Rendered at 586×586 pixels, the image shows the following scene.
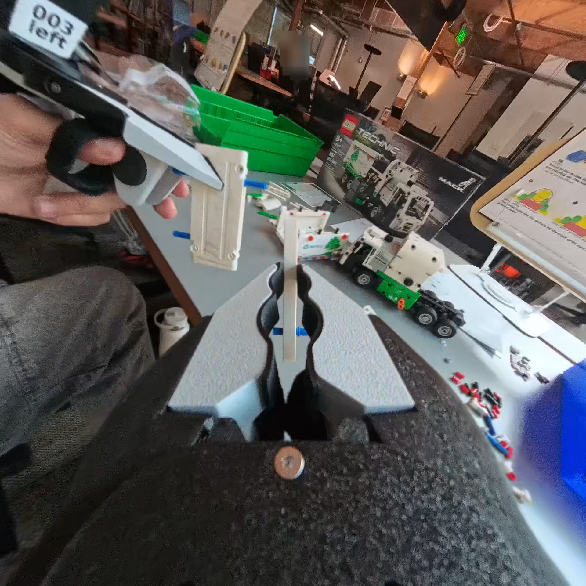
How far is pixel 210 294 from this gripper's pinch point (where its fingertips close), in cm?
15.2

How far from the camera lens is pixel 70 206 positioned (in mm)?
192

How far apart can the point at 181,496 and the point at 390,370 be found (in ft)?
0.19

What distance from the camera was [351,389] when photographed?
0.222 feet

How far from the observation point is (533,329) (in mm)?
520

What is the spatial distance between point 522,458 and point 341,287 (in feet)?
0.92

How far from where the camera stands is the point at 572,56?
13.881ft

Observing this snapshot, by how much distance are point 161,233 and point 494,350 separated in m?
0.54

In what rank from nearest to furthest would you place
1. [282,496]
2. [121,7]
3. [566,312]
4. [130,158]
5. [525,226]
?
[282,496] → [130,158] → [525,226] → [121,7] → [566,312]

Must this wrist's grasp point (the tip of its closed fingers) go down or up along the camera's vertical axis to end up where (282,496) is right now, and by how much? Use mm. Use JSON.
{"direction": "down", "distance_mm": 52}

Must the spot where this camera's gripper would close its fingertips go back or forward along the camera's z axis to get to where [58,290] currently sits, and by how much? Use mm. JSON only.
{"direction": "forward", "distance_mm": 213}

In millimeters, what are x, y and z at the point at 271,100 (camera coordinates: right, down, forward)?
(-323, -2938, 3747)

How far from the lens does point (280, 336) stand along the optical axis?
266mm

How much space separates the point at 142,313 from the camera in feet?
1.52

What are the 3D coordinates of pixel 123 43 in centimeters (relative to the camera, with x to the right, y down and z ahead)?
(-148.4, -218.1, 215.2)

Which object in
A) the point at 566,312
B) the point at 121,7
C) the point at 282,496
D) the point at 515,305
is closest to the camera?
the point at 282,496

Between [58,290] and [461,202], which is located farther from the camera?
[461,202]

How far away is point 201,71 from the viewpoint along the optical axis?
1.12m

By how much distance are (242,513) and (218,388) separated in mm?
30

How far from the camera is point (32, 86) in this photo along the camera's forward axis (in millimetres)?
141

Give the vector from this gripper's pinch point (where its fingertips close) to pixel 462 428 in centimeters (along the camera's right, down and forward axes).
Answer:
(4.1, 4.8, -9.3)

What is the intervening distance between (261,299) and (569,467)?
400 millimetres

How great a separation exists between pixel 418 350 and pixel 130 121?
0.38 metres

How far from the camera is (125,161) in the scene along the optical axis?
0.561 feet

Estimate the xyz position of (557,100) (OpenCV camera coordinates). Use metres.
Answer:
(5.109, -3.716, 4.755)

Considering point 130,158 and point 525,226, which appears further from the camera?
point 525,226
